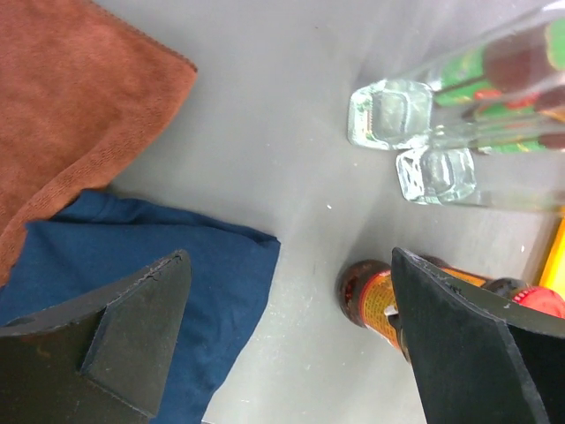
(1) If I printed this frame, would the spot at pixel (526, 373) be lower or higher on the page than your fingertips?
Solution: Lower.
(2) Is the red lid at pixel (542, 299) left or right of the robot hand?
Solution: Right.
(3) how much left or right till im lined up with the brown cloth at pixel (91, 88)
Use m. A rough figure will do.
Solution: Left 0.14 m.
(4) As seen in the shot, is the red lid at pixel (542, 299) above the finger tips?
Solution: No.
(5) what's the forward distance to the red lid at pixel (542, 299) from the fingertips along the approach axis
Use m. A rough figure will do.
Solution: 0.03 m.
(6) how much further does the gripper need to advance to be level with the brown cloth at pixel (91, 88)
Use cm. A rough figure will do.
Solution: 14 cm.
